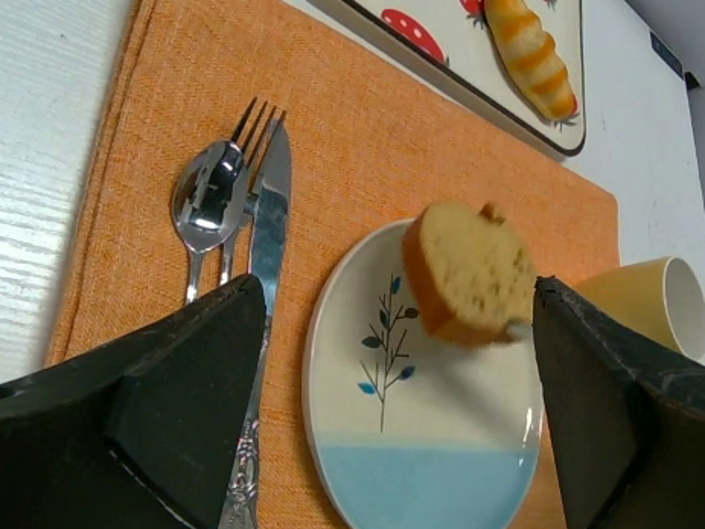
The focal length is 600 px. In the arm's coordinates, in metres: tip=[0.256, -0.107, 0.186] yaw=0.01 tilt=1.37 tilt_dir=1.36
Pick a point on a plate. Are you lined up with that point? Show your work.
Plate: pixel (430, 459)
Where the gripper would land if lowered straight down: (126, 361)
Error right in the picture ≈ 0.182 m
Error up in the picture ≈ -0.037 m
Picture right, in the arm's axes = (cos(yaw), sin(yaw)) = (cos(0.01), sin(0.01)) = (1.000, 0.010)
Picture up, in the arm's axes = (-sin(yaw), cos(yaw)) = (-0.010, 1.000)
Move = error right · picture right + error up · picture up = 0.182 · (1.000, 0.010) + (-0.037) · (-0.010, 1.000) = (0.182, -0.035) m
Target = tip + move = (0.256, -0.107) + (0.182, -0.035) = (0.438, -0.142) m
Distance to move = √(0.182² + (-0.035)²) = 0.185 m
Lined up (within 0.02 m)? 0.185 ≥ 0.02, so no
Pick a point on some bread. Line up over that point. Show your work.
Bread: pixel (468, 270)
Where the gripper would land if lowered straight down: (126, 361)
Error right in the picture ≈ 0.150 m
Error up in the picture ≈ 0.062 m
Picture right, in the arm's axes = (cos(yaw), sin(yaw)) = (cos(0.01), sin(0.01)) = (1.000, 0.010)
Picture up, in the arm's axes = (-sin(yaw), cos(yaw)) = (-0.010, 1.000)
Move = error right · picture right + error up · picture up = 0.150 · (1.000, 0.010) + 0.062 · (-0.010, 1.000) = (0.149, 0.064) m
Target = tip + move = (0.256, -0.107) + (0.149, 0.064) = (0.405, -0.043) m
Distance to move = √(0.149² + 0.064²) = 0.162 m
Lined up before the move (within 0.02 m)? 0.162 ≥ 0.02, so no
